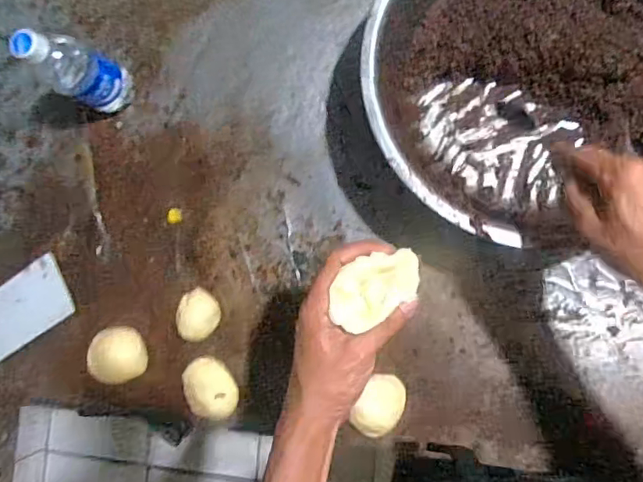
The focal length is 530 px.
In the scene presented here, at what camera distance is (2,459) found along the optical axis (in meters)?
1.451

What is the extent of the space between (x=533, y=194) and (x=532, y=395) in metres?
0.223

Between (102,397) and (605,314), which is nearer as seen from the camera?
(605,314)

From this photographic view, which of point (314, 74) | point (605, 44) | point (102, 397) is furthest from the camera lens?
point (102, 397)

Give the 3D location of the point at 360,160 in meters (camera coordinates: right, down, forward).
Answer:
(0.049, -0.098, 0.638)

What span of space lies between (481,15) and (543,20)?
6.8cm

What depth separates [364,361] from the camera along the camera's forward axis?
1.324 ft

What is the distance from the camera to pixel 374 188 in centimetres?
63.4

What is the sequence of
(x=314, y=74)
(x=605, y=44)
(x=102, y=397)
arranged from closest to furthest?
(x=605, y=44) → (x=314, y=74) → (x=102, y=397)

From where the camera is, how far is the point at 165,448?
4.900 ft

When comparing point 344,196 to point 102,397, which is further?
point 102,397

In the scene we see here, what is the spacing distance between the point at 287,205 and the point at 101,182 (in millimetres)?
251

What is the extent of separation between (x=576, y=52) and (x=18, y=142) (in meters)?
0.710

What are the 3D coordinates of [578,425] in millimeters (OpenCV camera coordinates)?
(279, 198, 580)

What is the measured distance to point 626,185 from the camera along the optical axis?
36.9 cm

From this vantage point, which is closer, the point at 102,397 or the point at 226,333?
the point at 226,333

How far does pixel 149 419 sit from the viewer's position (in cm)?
151.0

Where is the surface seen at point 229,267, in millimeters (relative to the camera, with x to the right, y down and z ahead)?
(-112, 31, 669)

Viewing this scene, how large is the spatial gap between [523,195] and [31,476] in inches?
59.69

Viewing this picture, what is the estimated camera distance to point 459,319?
2.010ft

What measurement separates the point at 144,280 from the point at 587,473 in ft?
1.849

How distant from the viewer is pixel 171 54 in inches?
26.95

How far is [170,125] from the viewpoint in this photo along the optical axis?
0.682 metres
